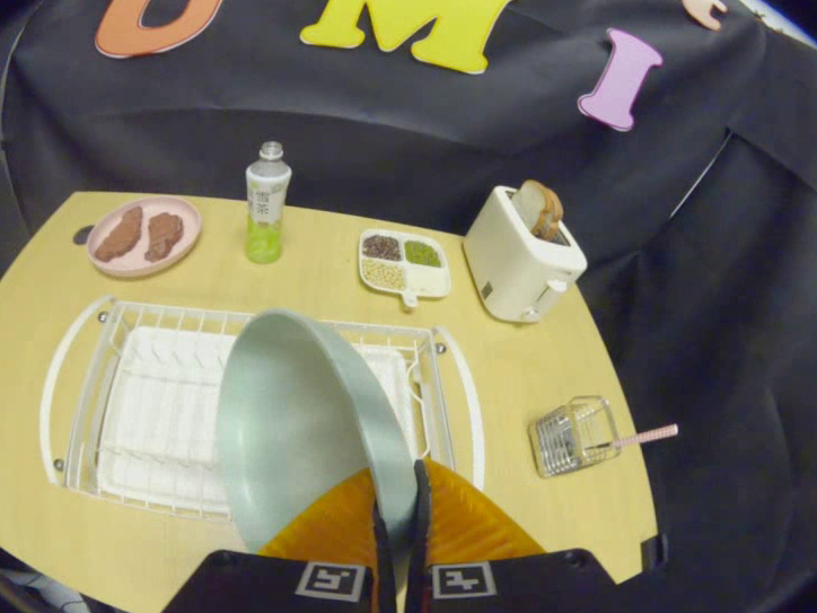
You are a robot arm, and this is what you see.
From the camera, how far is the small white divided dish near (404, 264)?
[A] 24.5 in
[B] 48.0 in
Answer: A
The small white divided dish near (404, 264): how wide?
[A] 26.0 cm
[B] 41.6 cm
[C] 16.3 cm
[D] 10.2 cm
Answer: C
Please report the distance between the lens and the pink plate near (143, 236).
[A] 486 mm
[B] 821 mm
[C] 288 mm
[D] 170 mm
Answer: A
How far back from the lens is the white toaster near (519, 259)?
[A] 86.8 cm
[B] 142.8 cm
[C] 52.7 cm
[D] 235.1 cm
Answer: C
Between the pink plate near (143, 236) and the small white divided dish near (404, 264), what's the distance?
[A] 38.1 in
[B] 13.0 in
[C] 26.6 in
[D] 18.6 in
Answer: D
